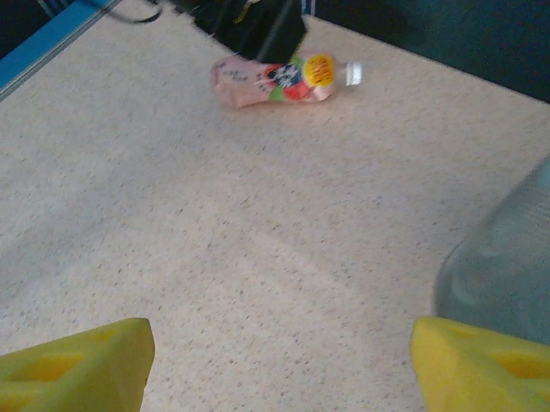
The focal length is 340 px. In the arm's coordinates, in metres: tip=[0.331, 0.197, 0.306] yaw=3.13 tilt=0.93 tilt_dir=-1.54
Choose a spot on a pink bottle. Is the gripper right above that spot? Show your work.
Pink bottle: at (275, 81)
Where the gripper would land: (297, 366)
Error right in the image ≈ -0.018 m
Error up in the image ≈ 0.352 m
Image right, in the arm's axes = (cos(yaw), sin(yaw)) = (cos(3.13), sin(3.13)) = (-1.000, 0.012)
Image up, in the arm's axes = (-sin(yaw), cos(yaw)) = (-0.012, -1.000)
Move = error right · image right + error up · image up = -0.018 · (-1.000, 0.012) + 0.352 · (-0.012, -1.000) = (0.014, -0.352) m
Goal = tip + move = (0.331, 0.197) + (0.014, -0.352) = (0.345, -0.155) m
Length of the move = √(0.014² + (-0.352)²) = 0.352 m
Lined up (within 0.02 m)? 0.352 ≥ 0.02, so no
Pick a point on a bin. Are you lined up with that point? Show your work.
Bin: at (507, 257)
Where the gripper would land: (297, 366)
Error right in the image ≈ 0.148 m
Error up in the image ≈ 0.062 m
Image right, in the arm's axes = (cos(yaw), sin(yaw)) = (cos(3.13), sin(3.13)) = (-1.000, 0.012)
Image up, in the arm's axes = (-sin(yaw), cos(yaw)) = (-0.012, -1.000)
Move = error right · image right + error up · image up = 0.148 · (-1.000, 0.012) + 0.062 · (-0.012, -1.000) = (-0.149, -0.060) m
Goal = tip + move = (0.331, 0.197) + (-0.149, -0.060) = (0.182, 0.137) m
Length of the move = √((-0.149)² + (-0.060)²) = 0.161 m
Lined up (within 0.02 m)? 0.161 ≥ 0.02, so no
